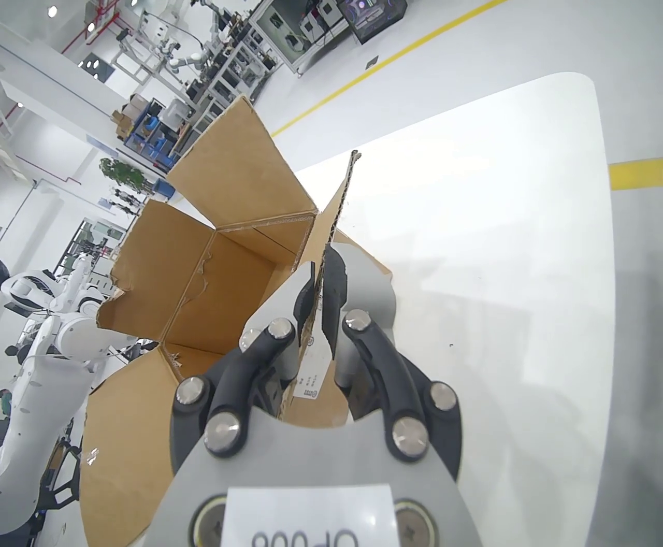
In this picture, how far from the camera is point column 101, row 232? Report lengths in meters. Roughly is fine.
I'd estimate 5.91 meters.
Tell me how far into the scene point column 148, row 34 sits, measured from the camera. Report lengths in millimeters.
4679 millimeters, roughly.
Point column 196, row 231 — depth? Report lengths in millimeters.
It's about 456 millimeters away.
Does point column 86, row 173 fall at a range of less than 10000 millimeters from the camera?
Yes.
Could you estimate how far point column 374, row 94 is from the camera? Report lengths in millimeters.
Close to 1855 millimeters.
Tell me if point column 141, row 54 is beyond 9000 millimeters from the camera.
No.
